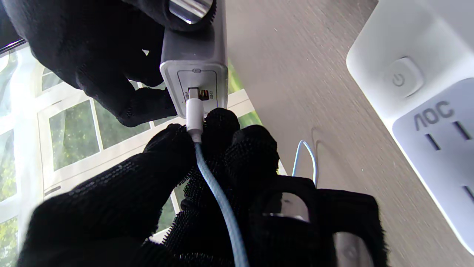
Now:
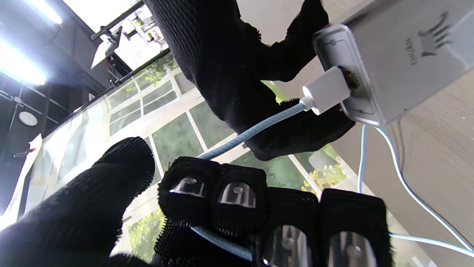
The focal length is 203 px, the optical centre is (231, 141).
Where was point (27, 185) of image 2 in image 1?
out of view
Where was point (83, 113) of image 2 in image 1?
[8, 55]
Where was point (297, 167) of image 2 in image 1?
hidden
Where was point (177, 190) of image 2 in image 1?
moved
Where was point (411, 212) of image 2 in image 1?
hidden
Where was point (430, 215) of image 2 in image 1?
hidden
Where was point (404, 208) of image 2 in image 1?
hidden
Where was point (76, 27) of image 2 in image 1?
out of view
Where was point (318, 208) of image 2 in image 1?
on the gripper
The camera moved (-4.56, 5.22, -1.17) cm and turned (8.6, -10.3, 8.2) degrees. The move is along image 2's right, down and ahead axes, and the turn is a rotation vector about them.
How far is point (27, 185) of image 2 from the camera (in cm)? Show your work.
In image 1: out of view, so can't triangulate
Depth ~ 101.2 cm
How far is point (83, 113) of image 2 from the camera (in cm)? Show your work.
In image 1: (8, 55)
Lens distortion: too large to triangulate
Depth ~ 111.2 cm
